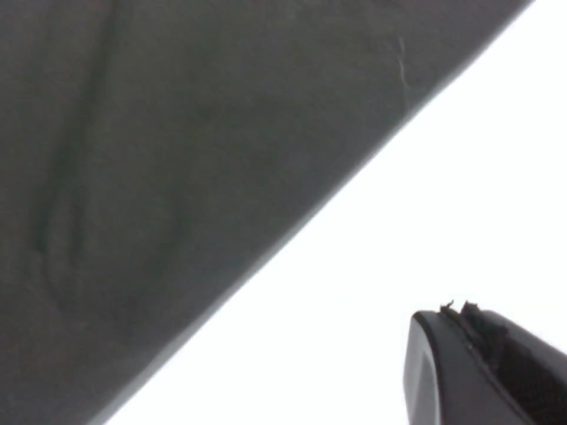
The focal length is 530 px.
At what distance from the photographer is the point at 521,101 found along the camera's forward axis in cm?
30.4

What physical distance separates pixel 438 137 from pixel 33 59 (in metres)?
0.23

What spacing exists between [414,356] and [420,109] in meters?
0.21

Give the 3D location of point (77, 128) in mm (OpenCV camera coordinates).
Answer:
(-110, -45, 280)

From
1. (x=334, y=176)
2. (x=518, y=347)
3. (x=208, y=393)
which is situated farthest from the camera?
(x=334, y=176)

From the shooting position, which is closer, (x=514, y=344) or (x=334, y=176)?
(x=514, y=344)

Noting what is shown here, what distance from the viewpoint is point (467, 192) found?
0.29 metres

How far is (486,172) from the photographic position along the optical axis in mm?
292

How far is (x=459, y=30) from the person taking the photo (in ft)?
1.04

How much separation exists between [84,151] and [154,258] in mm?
69

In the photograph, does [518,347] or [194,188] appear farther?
[194,188]

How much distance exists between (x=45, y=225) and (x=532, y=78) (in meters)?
0.28

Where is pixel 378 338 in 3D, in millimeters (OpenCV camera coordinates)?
(47, 62, 264)

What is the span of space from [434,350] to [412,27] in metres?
0.26

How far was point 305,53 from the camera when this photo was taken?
306 mm

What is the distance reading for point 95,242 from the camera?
0.869 feet

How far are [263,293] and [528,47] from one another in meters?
0.20

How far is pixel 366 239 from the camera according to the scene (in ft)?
0.91

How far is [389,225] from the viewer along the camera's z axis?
11.02 inches

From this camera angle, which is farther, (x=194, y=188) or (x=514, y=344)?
(x=194, y=188)

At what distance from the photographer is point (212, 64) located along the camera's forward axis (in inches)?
11.76

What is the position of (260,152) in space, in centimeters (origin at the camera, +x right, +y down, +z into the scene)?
(-1.3, -3.2, 28.7)

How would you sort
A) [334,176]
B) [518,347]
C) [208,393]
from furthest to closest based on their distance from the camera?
[334,176] > [208,393] > [518,347]
